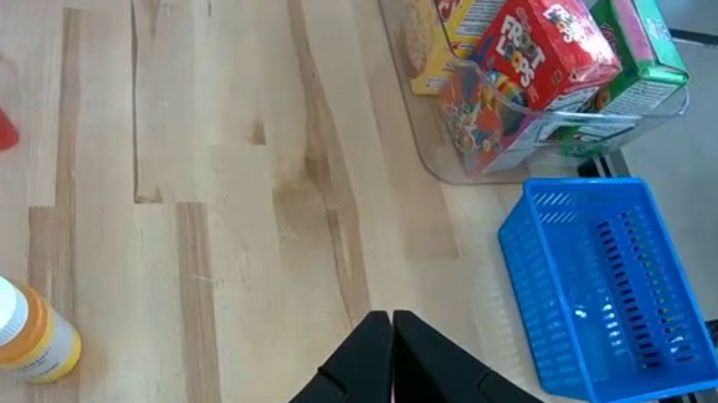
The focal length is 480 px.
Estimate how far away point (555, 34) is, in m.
0.283
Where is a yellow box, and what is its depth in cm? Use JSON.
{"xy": [448, 21], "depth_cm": 33.9}
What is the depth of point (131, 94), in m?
0.327
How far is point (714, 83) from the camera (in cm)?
180.2
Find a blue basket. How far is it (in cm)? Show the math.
Pixel: (624, 353)
Edges: (521, 312), (680, 267)
Apparent size = √((680 − 521)² + (312 − 267)²) = 165 px
True size ≈ 11.7 cm
Distance from the camera = focal length × true size ÷ apparent size = 480 × 11.7 ÷ 165 = 34.0 cm
